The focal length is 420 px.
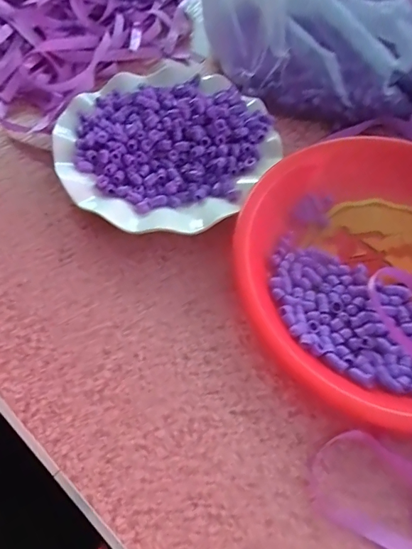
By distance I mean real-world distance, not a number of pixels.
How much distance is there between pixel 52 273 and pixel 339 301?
211 mm

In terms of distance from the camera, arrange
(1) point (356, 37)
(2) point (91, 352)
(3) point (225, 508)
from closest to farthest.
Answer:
(3) point (225, 508), (2) point (91, 352), (1) point (356, 37)

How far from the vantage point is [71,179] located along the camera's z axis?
1.078 ft

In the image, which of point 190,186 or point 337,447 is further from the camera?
point 190,186

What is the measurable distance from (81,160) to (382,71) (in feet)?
0.907

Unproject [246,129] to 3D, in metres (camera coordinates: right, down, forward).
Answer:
(0.035, -0.125, 0.359)

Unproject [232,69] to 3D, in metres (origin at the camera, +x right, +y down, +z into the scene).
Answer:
(0.026, -0.201, 0.408)

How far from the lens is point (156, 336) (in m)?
0.291

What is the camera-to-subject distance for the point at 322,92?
0.394 m

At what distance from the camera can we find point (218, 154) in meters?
0.348

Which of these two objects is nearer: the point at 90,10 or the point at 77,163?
the point at 77,163

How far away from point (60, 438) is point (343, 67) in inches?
15.41

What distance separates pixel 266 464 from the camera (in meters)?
0.252

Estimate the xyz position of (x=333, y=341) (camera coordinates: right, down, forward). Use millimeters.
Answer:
(87, 46, 283)

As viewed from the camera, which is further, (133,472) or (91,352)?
(91,352)

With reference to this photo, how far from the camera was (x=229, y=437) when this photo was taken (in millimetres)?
259

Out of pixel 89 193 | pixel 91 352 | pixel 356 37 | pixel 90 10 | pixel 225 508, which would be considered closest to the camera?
pixel 225 508

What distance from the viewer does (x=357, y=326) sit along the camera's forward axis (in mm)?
288

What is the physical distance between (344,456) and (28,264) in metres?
0.255

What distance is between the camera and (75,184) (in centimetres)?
32.7

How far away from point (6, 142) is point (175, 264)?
202mm

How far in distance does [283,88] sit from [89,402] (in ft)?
1.074

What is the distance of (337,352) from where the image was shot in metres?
0.279
